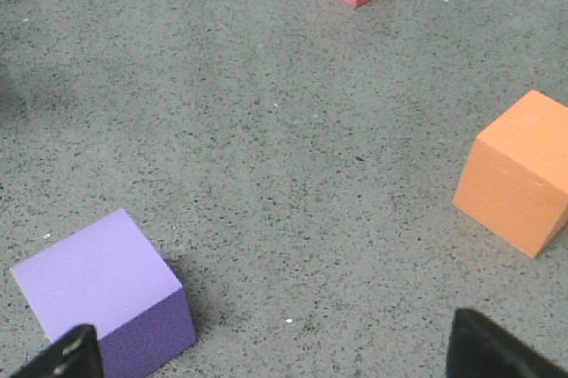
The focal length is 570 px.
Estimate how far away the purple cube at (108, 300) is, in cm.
29.6
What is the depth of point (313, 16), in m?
0.503
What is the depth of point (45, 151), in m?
0.404
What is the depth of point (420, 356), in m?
0.310
